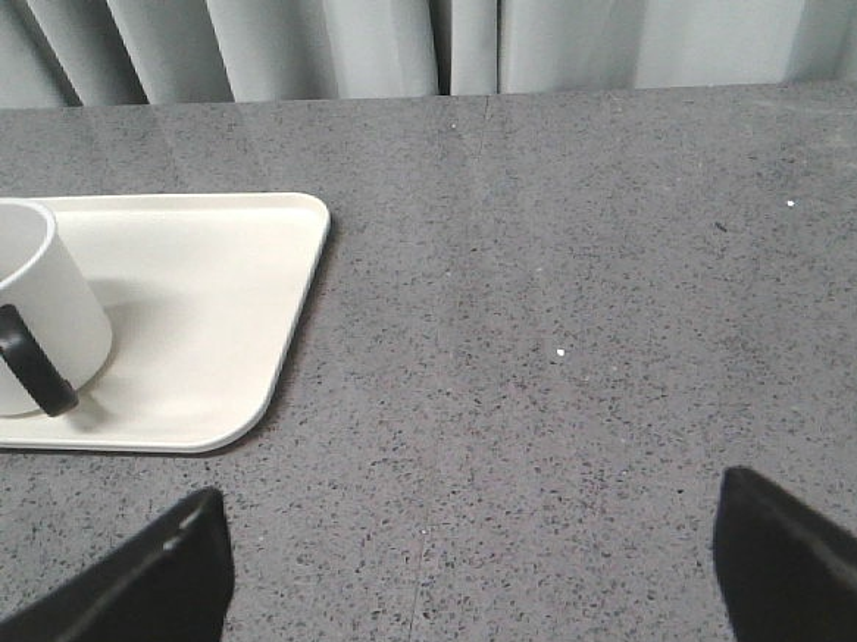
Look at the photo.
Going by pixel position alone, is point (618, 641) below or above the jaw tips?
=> below
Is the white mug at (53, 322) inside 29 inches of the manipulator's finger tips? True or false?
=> true
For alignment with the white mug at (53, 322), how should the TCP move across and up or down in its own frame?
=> left by 8.7 inches, down by 2.3 inches
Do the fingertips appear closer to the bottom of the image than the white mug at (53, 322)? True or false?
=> true
